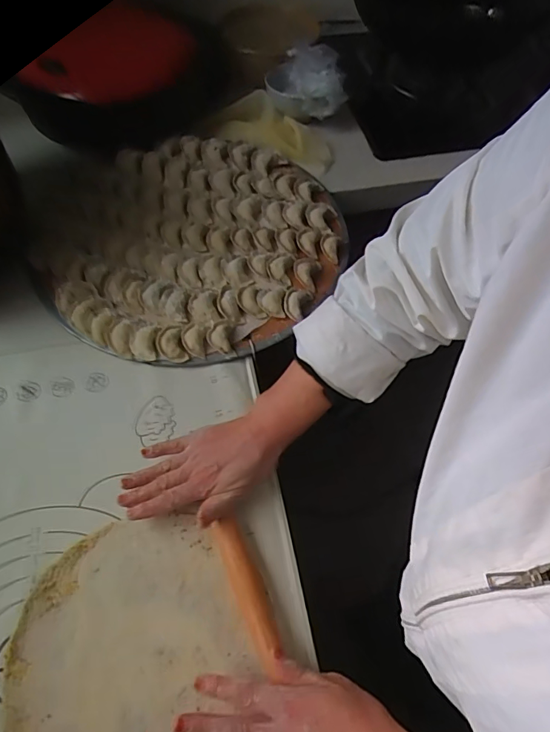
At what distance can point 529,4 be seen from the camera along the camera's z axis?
830mm

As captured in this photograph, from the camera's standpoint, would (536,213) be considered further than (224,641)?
No

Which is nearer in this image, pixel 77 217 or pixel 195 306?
pixel 195 306

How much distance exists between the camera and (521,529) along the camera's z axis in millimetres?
213

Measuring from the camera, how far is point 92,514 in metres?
0.472

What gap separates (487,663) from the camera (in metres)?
0.214

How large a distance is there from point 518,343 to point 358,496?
0.630 m

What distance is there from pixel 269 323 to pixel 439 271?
0.938 ft

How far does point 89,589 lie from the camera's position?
430 mm

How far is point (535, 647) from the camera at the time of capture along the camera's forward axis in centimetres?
19.9

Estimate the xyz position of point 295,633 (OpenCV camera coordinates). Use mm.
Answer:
(18, 242, 415)

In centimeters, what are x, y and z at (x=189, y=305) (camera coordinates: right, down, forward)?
(-10.8, -7.7, 58.6)

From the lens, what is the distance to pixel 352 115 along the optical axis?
0.796 meters

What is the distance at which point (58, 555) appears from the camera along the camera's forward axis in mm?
450

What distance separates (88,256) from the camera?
632 mm

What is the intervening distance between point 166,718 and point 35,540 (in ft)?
0.668

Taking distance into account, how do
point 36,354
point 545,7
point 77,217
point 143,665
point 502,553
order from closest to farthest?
point 502,553 < point 143,665 < point 36,354 < point 77,217 < point 545,7

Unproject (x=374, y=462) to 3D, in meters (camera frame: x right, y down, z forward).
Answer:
(0.171, 0.165, 0.789)

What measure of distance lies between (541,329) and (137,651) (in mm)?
412

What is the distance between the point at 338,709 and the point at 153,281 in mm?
495

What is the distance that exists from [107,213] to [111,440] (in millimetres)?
343

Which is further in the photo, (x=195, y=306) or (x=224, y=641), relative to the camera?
(x=195, y=306)

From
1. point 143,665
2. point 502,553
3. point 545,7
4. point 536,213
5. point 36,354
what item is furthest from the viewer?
point 545,7
